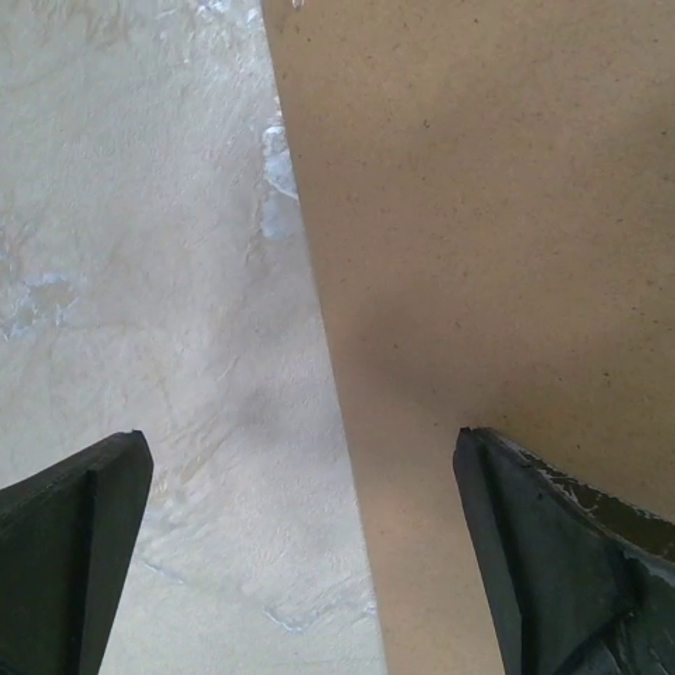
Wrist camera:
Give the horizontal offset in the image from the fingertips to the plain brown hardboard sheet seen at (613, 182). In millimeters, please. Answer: 74mm right.
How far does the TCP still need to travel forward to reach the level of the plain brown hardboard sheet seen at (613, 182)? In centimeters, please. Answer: About 4.5cm.
